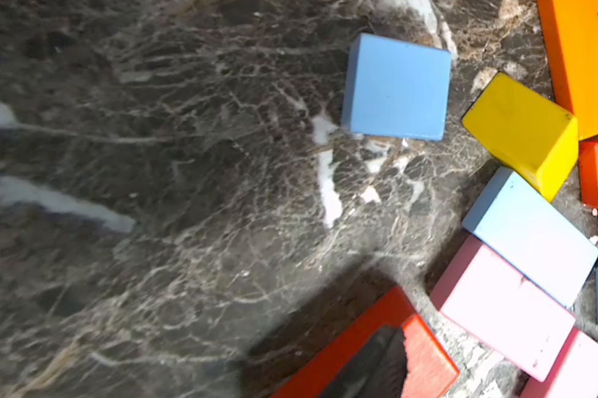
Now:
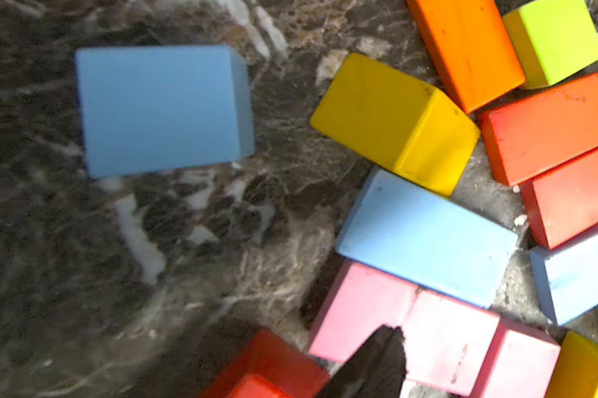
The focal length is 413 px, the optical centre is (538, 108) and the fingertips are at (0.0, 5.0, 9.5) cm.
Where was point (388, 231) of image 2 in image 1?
[510, 224]
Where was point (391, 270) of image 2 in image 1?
[507, 257]
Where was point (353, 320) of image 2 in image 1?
[473, 292]
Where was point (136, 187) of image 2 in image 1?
[335, 144]
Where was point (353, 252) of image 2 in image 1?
[483, 235]
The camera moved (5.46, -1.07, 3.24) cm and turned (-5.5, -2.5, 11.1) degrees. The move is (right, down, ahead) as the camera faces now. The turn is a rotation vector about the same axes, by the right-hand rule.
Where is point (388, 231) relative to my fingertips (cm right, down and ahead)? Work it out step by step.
Same point in image 1: (510, 224)
Lens distortion: small
Corrected for the turn = (510, 224) rotated by (5.5, 2.5, -11.1) degrees = (547, 184)
Parallax in x = 547 - 388 = 159 px
Pixels from centre = 547 - 538 = 9 px
Depth = (focal length · move right - pixels from centre · move ahead) / parallax = (413 · 5.46 - 9 · 3.24) / 159 = (2254.98 - 29.16) / 159 = 2225.82 / 159 = 14.0 cm
Right of the camera ≈ -5.1 cm
Down from the camera ≈ 3.9 cm
Offset = (right, down, depth) - fingertips = (-5.1, 3.9, 14.0) - (0.0, 5.0, 9.5) = (-5.1, -1.1, 4.5) cm
Between the fingers? no
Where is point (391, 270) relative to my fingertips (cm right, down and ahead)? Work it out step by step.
Same point in image 1: (507, 257)
Lens distortion: small
Corrected for the turn = (507, 257) rotated by (5.5, 2.5, -11.1) degrees = (550, 215)
Parallax in x = 550 - 391 = 159 px
Pixels from centre = 550 - 538 = 12 px
Depth = (focal length · move right - pixels from centre · move ahead) / parallax = (413 · 5.46 - 12 · 3.24) / 159 = (2254.98 - 38.88) / 159 = 2216.1 / 159 = 13.9 cm
Right of the camera ≈ -4.9 cm
Down from the camera ≈ 5.1 cm
Offset = (right, down, depth) - fingertips = (-4.9, 5.1, 13.9) - (0.0, 5.0, 9.5) = (-4.9, 0.1, 4.4) cm
Between the fingers? no
